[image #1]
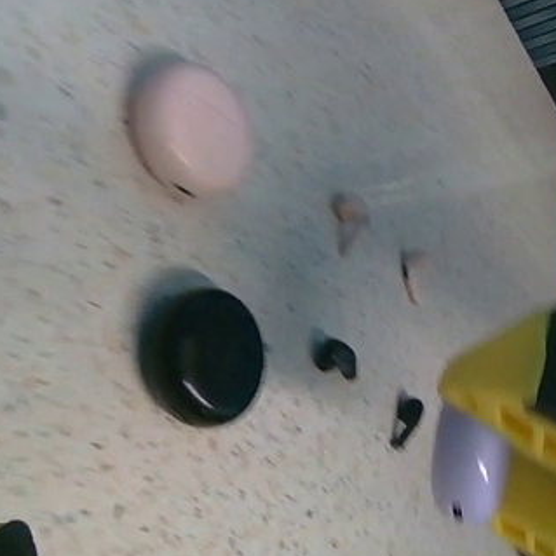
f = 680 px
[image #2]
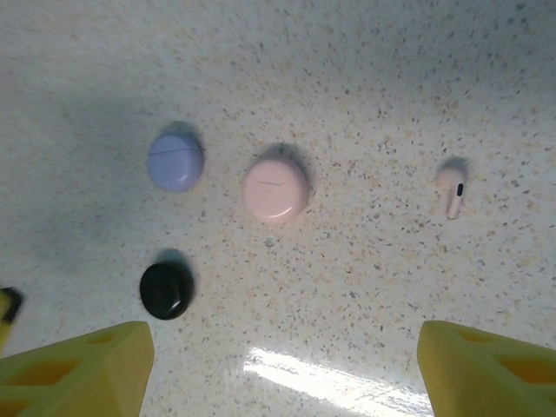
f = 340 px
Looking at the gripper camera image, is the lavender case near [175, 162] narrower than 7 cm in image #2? yes
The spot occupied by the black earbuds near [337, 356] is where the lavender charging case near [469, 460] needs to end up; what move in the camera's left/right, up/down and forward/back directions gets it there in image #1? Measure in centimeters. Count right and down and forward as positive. [-4.1, -2.3, 11.7]
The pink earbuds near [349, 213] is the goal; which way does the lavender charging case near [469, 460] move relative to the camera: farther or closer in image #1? farther
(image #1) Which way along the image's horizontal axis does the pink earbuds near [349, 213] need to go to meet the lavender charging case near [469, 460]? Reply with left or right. right
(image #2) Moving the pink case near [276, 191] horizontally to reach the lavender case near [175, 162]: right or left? left
